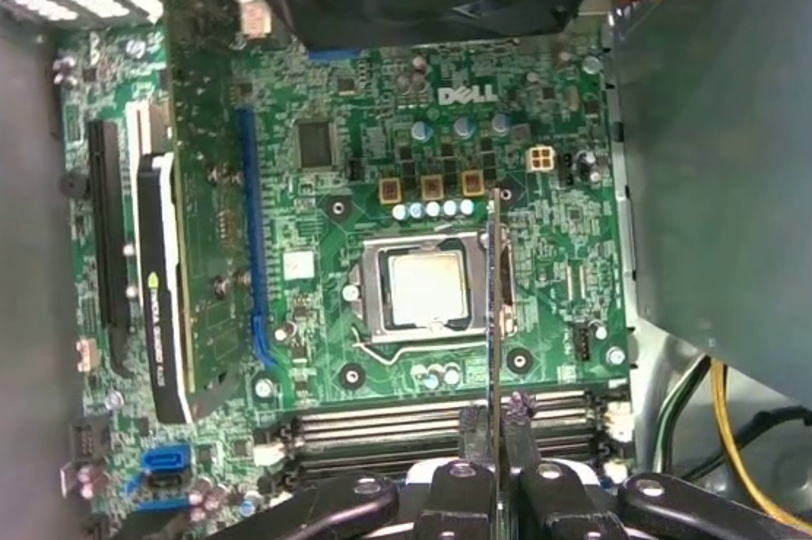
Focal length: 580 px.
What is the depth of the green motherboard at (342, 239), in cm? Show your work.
Real size ≈ 24.1 cm
Endpoints: (73, 247), (616, 232)
Size in pixels = √((616 - 73)² + (247 - 232)²) = 543 px
Distance = focal length · real size / size in pixels = 580 · 24.1 / 543 = 25.7 cm
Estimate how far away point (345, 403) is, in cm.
25.5
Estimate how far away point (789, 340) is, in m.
0.149
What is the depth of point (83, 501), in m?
0.243
